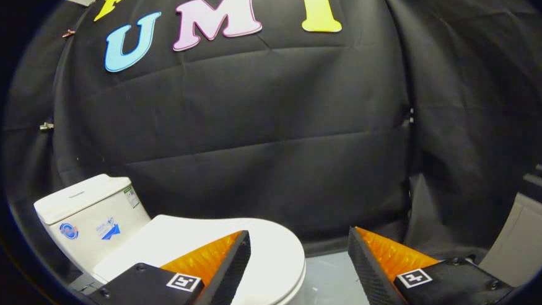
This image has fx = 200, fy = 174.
How far away does pixel (x=241, y=122) sit from the point where this was shot? Tell me briefly. -> Estimated at 70.1 cm.
Depth to pixel (x=464, y=160), please. Tell me briefly. -> Roughly 46.1 cm.
Any idea how far pixel (x=327, y=244) is from pixel (x=241, y=122)? Tell me briefly. -> Straight line: 68.8 cm.
Pixel (x=323, y=70) — depth? Tell me briefly. -> About 67.5 cm from the camera.
Estimate the distance from the camera to pixel (x=327, y=244). Tell me briefly. -> Close to 78.9 cm.
What's the depth of pixel (x=259, y=130) in this frame? Tell me briefly. -> That's 70.7 cm.
Could you work out the distance between pixel (x=259, y=130) and pixel (x=464, y=160)? Tell me briefly. -> Around 75.5 cm, point to point.
Depth reading at pixel (x=427, y=241)? Tell me briefly. -> Depth: 63.3 cm.
